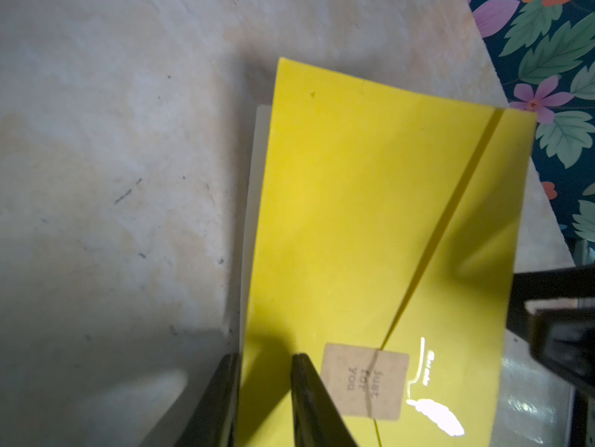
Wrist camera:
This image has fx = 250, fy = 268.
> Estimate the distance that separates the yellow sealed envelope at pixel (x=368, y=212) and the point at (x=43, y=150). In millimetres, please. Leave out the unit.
109
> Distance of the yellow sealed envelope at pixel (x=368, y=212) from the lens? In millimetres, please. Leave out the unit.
100
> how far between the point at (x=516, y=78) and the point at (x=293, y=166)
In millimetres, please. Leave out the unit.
427
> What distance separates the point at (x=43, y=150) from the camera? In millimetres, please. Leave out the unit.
66
